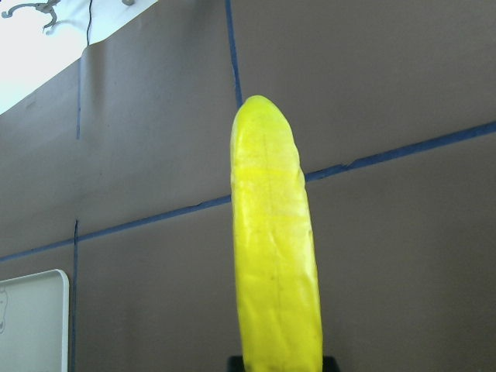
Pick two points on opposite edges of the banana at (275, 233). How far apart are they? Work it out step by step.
Real span ≈ 2.9 cm
Edges: (234, 237), (312, 231)
Apparent span = √((312 - 234)² + (237 - 231)²) = 78 px
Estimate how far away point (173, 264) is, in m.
0.53
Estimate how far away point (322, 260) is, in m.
0.40
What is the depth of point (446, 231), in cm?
33.6
